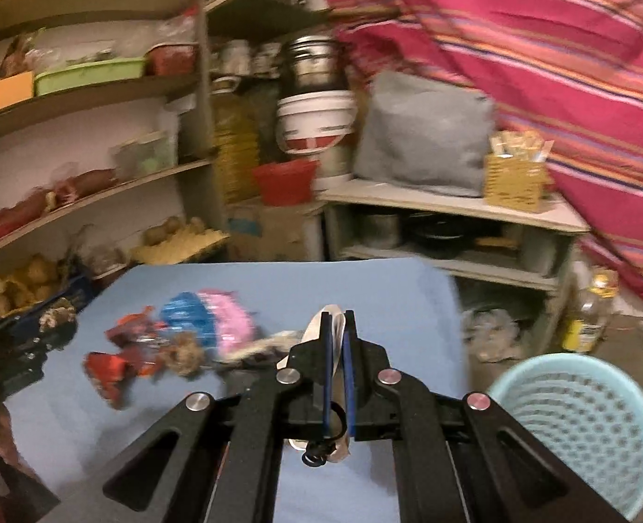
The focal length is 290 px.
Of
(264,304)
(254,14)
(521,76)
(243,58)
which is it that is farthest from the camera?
(243,58)

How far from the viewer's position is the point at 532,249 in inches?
26.17

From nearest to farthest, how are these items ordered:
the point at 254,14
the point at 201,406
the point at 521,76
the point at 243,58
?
1. the point at 201,406
2. the point at 521,76
3. the point at 254,14
4. the point at 243,58

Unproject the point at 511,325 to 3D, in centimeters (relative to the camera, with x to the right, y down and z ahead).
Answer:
(60.7, 21.4, 76.6)

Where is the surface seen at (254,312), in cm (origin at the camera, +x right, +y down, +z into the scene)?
(-10.8, 8.2, 45.0)

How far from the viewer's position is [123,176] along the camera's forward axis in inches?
26.56

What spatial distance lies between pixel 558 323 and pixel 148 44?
174.4 centimetres

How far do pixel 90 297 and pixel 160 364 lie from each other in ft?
1.582

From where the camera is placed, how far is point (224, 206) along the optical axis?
941mm

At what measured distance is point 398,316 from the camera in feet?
1.319

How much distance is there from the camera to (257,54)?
101.8cm

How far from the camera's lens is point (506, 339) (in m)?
0.783

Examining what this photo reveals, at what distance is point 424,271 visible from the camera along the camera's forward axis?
1.658 ft

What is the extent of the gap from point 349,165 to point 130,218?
0.846m

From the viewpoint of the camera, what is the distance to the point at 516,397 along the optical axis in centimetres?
26.2

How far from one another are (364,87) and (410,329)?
102.9 cm

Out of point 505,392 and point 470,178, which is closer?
point 505,392

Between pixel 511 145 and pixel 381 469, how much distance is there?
0.778 meters

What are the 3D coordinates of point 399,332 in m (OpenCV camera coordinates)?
(0.105, 0.096, 0.370)

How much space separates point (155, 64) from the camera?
1.943 feet

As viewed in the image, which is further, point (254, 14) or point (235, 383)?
point (254, 14)

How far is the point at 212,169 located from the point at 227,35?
2.166ft

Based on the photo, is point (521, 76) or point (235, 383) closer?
point (235, 383)
